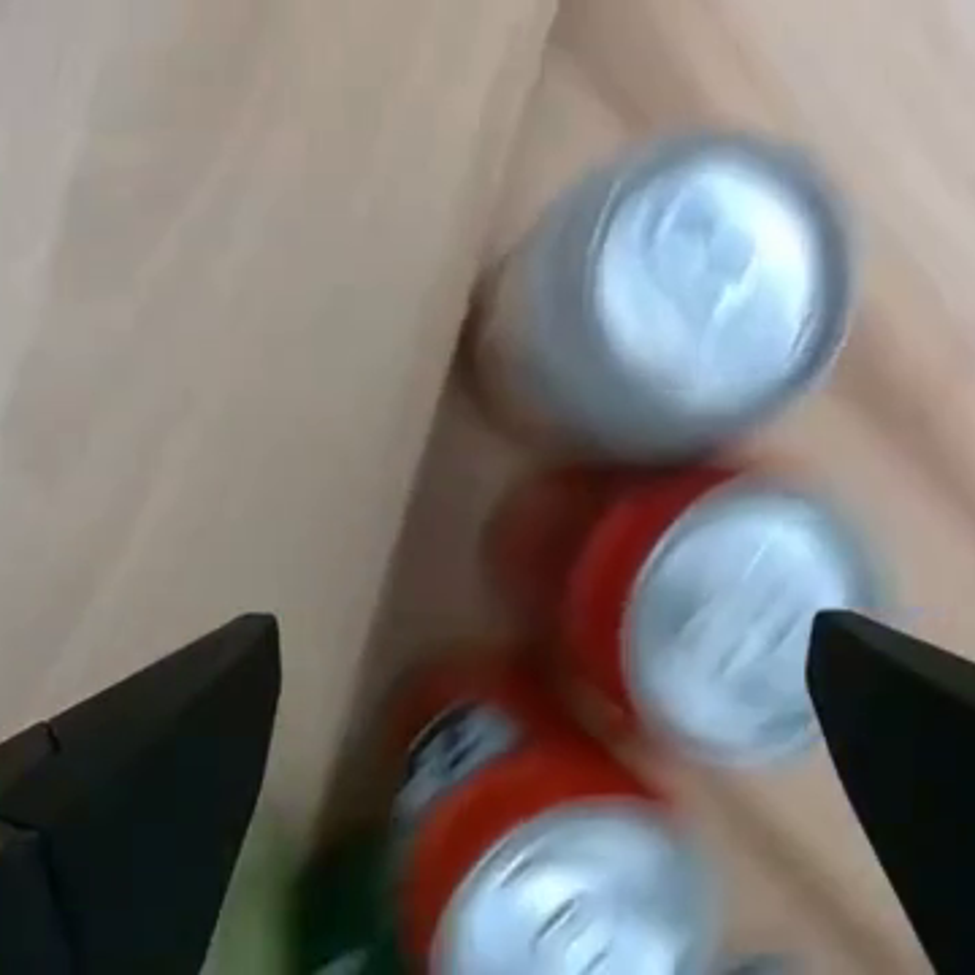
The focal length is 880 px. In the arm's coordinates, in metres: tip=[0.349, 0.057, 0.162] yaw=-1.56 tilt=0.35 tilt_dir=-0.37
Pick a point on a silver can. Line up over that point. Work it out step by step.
Silver can: pixel (678, 285)
Going straight down, the gripper lands at: (436, 533)
Gap right in the image: about 0.035 m
Gap up in the image: about 0.056 m
Image right, in the arm's axes = (cos(yaw), sin(yaw)) = (cos(-1.56), sin(-1.56)) = (0.011, -1.000)
Image up, in the arm's axes = (-sin(yaw), cos(yaw)) = (1.000, 0.011)
Move = gap right * image right + gap up * image up = 0.035 * (0.011, -1.000) + 0.056 * (1.000, 0.011) = (0.056, -0.034) m
Target = tip + move = (0.349, 0.057) + (0.056, -0.034) = (0.405, 0.023) m
Length of the move = sqrt(0.056^2 + (-0.034)^2) = 0.066 m
Lined up already (within 0.02 m)? 0.066 >= 0.02, so no
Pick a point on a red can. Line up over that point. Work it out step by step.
Red can: pixel (713, 610)
Going straight down, the gripper lands at: (436, 533)
Gap right in the image: about 0.042 m
Gap up in the image: about -0.006 m
Image right, in the arm's axes = (cos(yaw), sin(yaw)) = (cos(-1.56), sin(-1.56)) = (0.011, -1.000)
Image up, in the arm's axes = (-sin(yaw), cos(yaw)) = (1.000, 0.011)
Move = gap right * image right + gap up * image up = 0.042 * (0.011, -1.000) + (-0.006) * (1.000, 0.011) = (-0.006, -0.042) m
Target = tip + move = (0.349, 0.057) + (-0.006, -0.042) = (0.343, 0.015) m
Length of the move = sqrt((-0.006)^2 + (-0.042)^2) = 0.042 m
Lined up already (within 0.02 m)? 0.042 >= 0.02, so no
